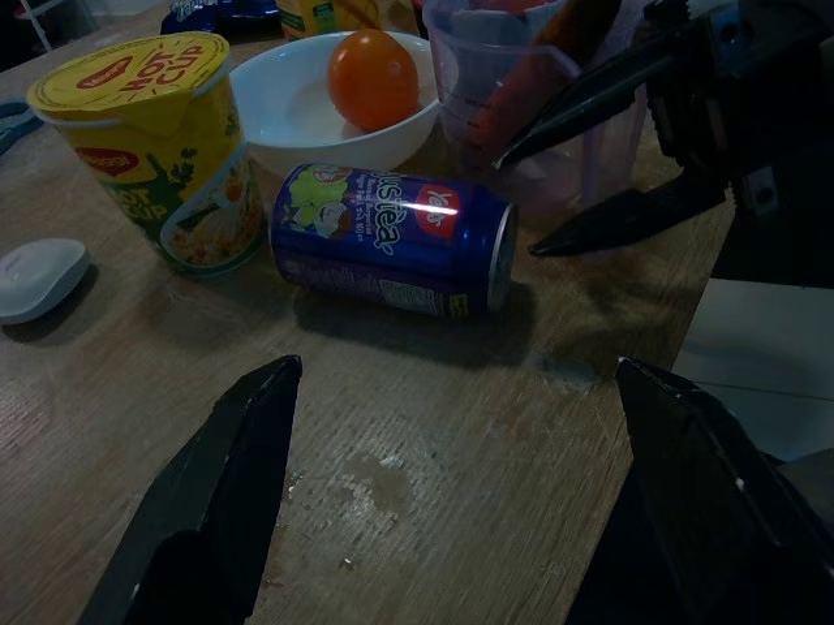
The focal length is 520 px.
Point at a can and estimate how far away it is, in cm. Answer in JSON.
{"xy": [415, 244], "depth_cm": 23.8}
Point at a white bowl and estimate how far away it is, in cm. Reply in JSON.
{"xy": [293, 126], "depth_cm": 39.3}
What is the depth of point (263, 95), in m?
0.380
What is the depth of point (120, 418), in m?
0.244
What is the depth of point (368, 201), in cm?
24.8
